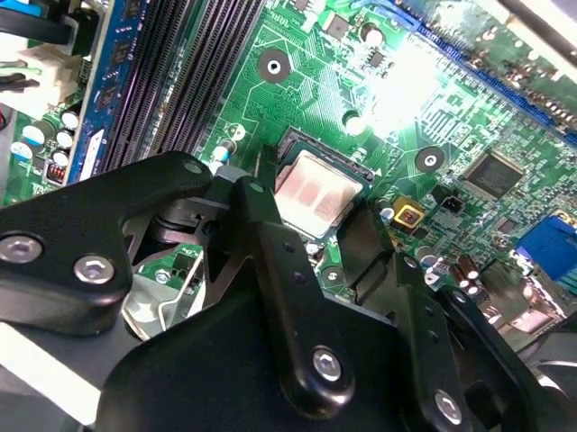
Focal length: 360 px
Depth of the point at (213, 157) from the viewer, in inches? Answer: Around 5.8 in.
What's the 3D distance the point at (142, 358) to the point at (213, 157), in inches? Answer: Roughly 4.1 in in a straight line.
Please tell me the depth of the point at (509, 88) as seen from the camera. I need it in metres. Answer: The camera is 0.123 m from the point at (509, 88).
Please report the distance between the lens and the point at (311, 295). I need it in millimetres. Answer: I'd say 77 mm.
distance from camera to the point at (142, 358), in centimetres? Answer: Roughly 5.6 cm.
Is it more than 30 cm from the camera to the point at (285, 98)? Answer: No.
